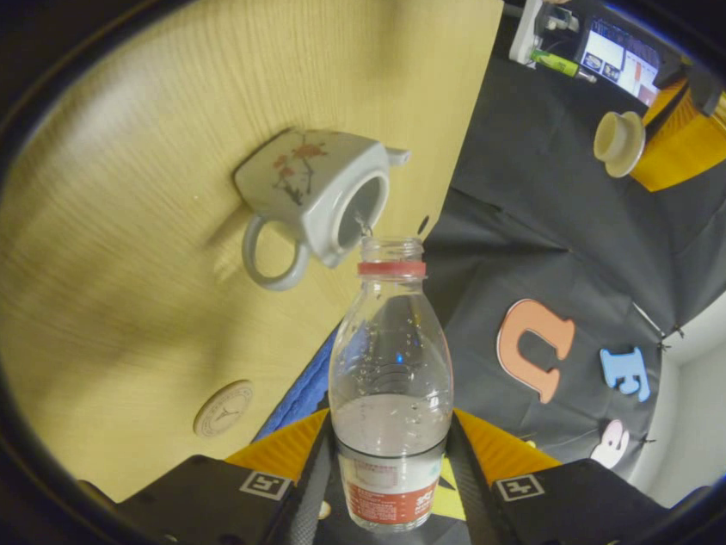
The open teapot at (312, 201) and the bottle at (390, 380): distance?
about 9.6 centimeters

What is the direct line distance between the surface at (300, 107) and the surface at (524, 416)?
about 90.1 centimeters

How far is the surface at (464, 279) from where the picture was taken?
about 81.8 centimeters

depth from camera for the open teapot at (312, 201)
about 12.4 centimeters

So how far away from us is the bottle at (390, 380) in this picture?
about 10.3 centimeters

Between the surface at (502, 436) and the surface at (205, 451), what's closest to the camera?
the surface at (502, 436)

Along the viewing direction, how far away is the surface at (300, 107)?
about 16.2 centimeters

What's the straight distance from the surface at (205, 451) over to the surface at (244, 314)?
about 30.2 centimeters

